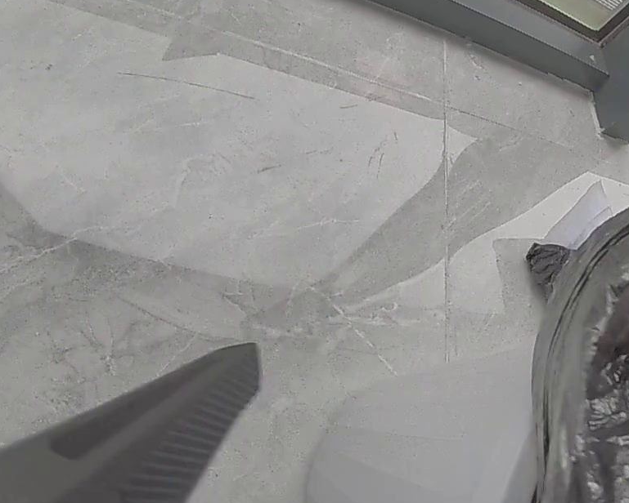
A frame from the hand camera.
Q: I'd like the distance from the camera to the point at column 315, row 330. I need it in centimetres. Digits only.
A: 32.6
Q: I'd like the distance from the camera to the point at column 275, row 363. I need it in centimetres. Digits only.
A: 31.3
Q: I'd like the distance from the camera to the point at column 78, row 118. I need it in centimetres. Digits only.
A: 31.8
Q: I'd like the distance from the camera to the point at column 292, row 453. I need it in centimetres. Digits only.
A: 29.8
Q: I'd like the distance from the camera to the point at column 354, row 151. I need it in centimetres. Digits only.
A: 37.3
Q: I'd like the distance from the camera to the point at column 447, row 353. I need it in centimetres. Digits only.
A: 34.7
